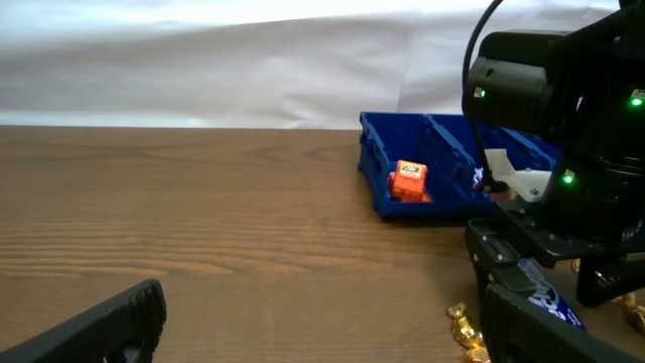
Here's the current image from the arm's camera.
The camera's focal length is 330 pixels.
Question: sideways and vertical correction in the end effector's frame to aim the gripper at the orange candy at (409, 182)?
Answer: right: 9.4 cm, down: 9.9 cm

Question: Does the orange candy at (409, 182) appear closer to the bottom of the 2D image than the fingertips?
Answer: no

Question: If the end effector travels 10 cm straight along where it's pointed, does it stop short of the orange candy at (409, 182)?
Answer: yes

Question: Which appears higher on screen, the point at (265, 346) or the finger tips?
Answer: the finger tips

